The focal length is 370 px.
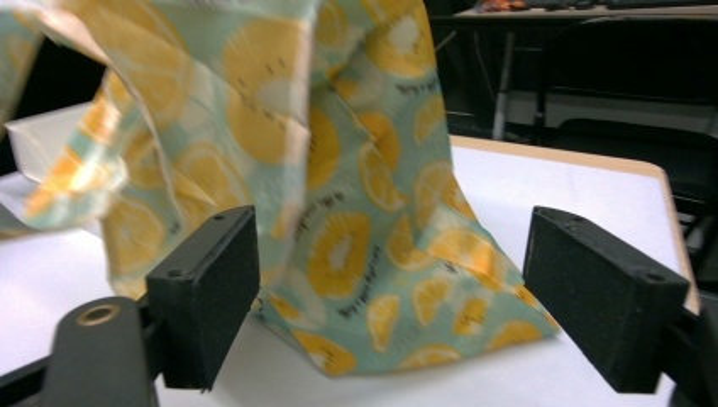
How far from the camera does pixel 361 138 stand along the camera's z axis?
0.642 feet

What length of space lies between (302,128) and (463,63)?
6.842 ft

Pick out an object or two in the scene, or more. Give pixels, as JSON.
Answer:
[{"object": "bag", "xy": [339, 195]}]

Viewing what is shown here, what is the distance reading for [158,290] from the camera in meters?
0.06

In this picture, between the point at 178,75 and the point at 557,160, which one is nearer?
the point at 178,75

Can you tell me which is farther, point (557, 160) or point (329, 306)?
point (557, 160)

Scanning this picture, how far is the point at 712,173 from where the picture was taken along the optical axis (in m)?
0.84

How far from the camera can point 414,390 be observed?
21.8 centimetres

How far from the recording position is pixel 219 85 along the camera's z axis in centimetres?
15.7

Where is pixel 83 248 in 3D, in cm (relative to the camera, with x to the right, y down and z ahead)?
(-27.0, 4.4, 35.9)

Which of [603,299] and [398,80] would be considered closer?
[603,299]

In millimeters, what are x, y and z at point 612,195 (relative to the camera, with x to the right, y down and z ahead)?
(269, -8, 388)

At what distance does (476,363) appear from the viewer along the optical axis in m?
0.23

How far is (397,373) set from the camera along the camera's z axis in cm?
22.7

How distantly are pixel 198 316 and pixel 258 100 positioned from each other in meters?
0.11

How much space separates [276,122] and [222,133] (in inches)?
1.04

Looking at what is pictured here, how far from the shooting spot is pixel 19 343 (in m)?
0.26

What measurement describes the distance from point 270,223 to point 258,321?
0.13 meters
